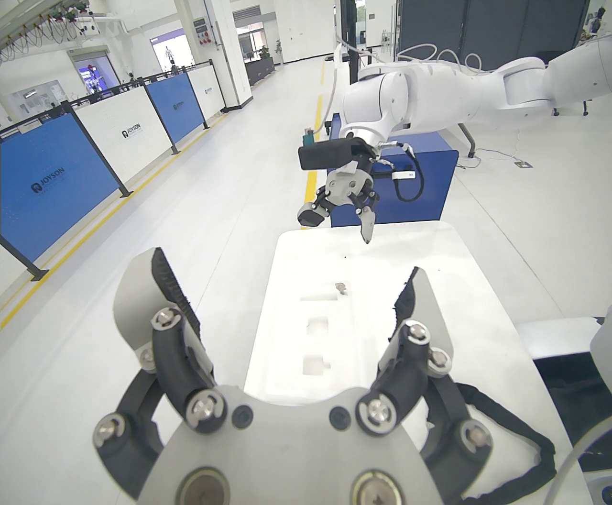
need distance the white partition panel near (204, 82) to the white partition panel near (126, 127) 2677 mm
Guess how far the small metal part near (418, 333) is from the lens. 82 mm
